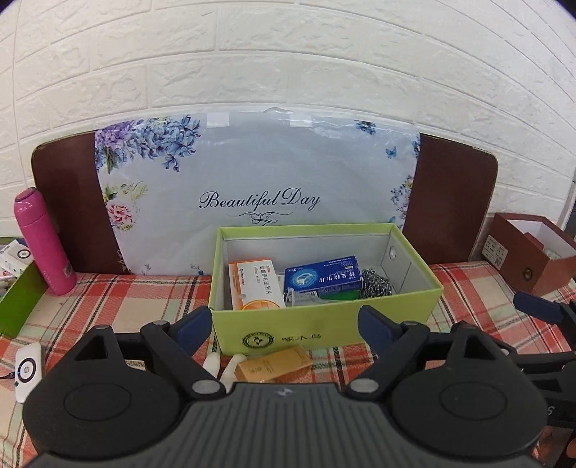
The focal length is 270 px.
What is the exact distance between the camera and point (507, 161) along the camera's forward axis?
0.40 m

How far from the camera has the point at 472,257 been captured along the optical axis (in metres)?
0.50

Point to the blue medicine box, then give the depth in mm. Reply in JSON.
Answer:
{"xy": [322, 277], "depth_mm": 375}

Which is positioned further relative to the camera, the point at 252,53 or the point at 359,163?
the point at 359,163

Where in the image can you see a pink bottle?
(43,245)

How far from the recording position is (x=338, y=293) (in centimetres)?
36.2

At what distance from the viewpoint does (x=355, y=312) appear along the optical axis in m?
0.28

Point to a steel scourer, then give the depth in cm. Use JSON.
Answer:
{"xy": [376, 284], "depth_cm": 36.8}

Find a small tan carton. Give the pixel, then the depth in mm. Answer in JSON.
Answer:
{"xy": [275, 364], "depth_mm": 272}

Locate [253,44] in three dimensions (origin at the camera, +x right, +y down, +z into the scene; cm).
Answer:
(-4.0, -26.1, 27.8)

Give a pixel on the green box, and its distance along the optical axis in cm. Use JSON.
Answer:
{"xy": [324, 320], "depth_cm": 28.3}

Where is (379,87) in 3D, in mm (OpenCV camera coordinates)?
(138, -226, 322)

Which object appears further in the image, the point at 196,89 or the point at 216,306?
the point at 196,89

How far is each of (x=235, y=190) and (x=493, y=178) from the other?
1.573ft

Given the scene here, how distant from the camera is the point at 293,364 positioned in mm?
276

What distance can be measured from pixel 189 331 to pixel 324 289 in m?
0.27

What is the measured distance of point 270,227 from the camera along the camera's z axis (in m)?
0.39

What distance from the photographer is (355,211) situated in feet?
1.32

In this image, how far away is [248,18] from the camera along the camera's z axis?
25.5 centimetres

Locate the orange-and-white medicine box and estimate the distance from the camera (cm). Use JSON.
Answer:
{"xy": [256, 284], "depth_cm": 35.9}

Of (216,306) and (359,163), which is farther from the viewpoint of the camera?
(359,163)

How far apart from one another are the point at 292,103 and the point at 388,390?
35.5cm

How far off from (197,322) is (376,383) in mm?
87
